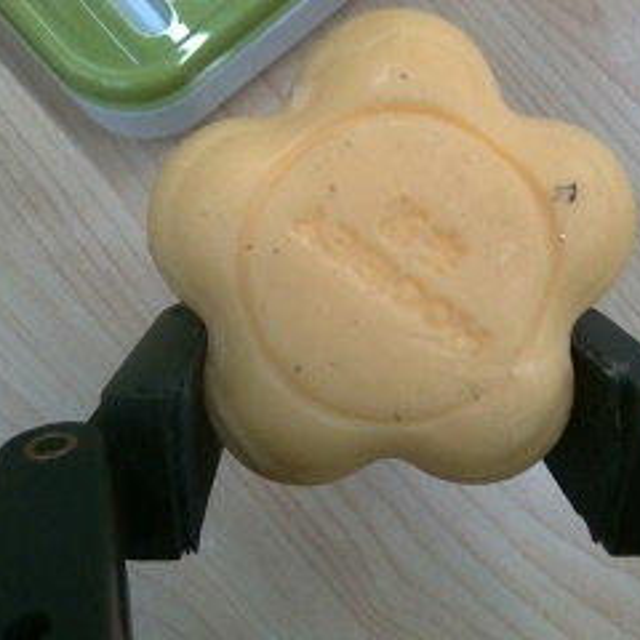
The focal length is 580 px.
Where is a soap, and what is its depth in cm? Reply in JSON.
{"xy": [393, 222], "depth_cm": 6.8}
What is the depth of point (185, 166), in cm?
7.1
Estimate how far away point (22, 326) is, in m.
0.160
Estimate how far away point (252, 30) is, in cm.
13.1
